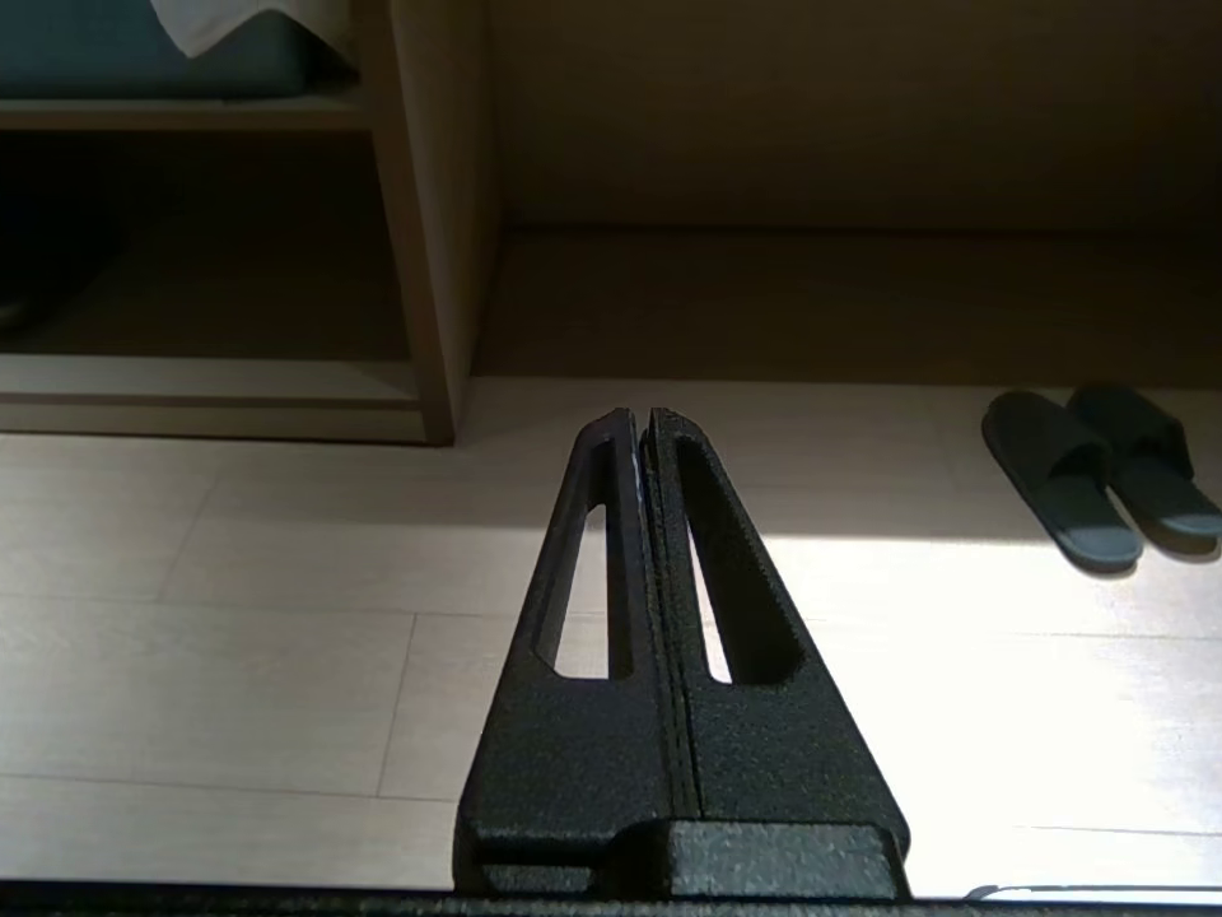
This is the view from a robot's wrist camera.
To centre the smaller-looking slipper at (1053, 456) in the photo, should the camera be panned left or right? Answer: Right.
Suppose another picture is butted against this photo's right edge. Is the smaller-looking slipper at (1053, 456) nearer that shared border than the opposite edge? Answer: Yes.
